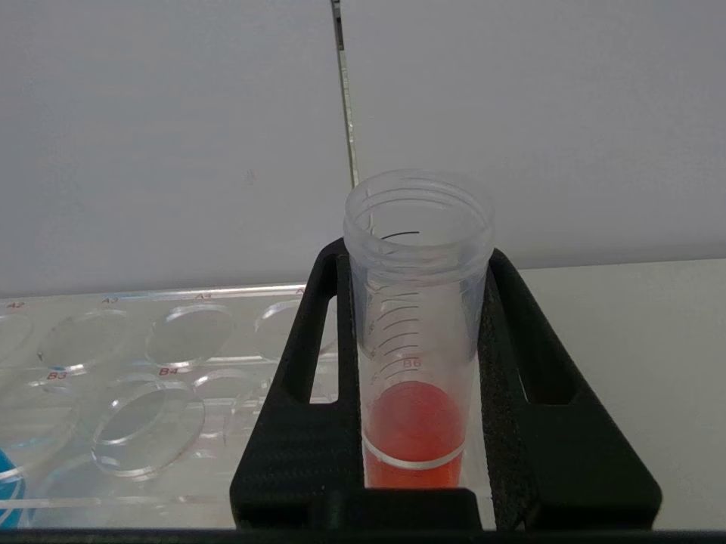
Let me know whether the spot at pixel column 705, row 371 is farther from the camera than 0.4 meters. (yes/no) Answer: No
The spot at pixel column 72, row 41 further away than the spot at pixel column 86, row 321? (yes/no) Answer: No
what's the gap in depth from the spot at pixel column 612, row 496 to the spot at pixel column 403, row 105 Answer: Approx. 0.184 meters
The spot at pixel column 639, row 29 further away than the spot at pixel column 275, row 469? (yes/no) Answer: Yes
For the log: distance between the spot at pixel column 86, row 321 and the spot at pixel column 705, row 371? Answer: Approx. 0.347 meters
